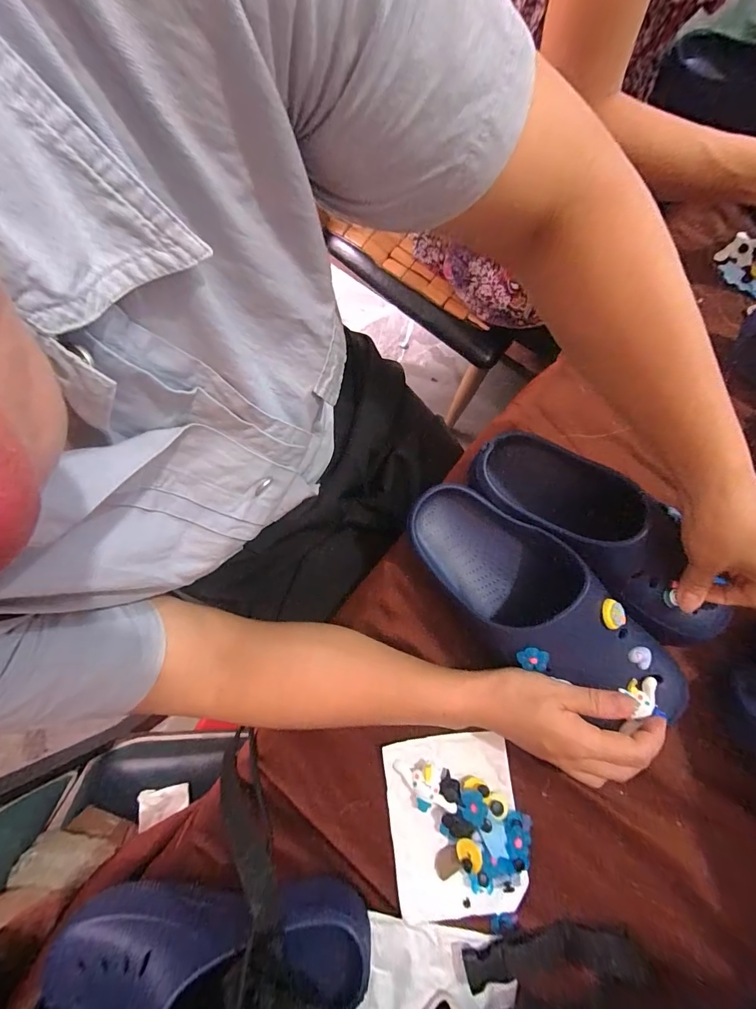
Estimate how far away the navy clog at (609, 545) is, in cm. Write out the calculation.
Opposite edges: (493, 438), (726, 628)
Physical size ≈ 27.1 cm
Apparent size = sqrt((726 - 493)^2 + (628 - 438)^2) = 301 px
Focal length ≈ 390 px
Distance from the camera = focal length * physical size / apparent size = 390 * 27.1 / 301 = 35.1 cm
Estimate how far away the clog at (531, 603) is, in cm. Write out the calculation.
Opposite edges: (447, 484), (670, 723)
Physical size ≈ 29.8 cm
Apparent size = sqrt((670 - 447)^2 + (723 - 484)^2) = 327 px
Distance from the camera = focal length * physical size / apparent size = 390 * 29.8 / 327 = 35.5 cm
